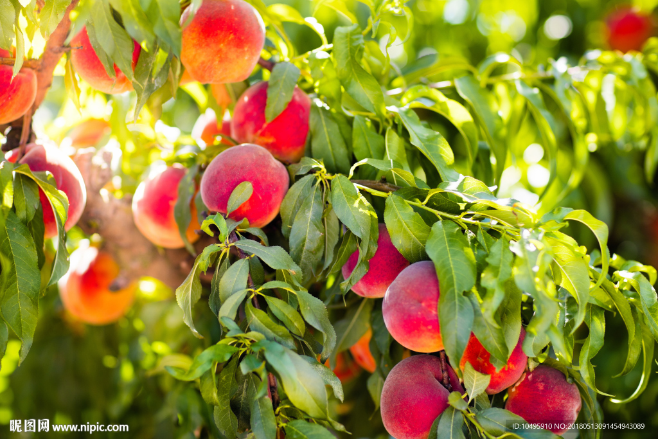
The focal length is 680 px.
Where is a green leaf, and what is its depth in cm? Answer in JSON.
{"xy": [453, 283], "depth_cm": 48.1}
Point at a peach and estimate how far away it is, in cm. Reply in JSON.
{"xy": [61, 180], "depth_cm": 60.4}
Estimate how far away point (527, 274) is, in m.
0.453
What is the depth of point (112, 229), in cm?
77.8
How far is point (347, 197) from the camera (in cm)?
52.5
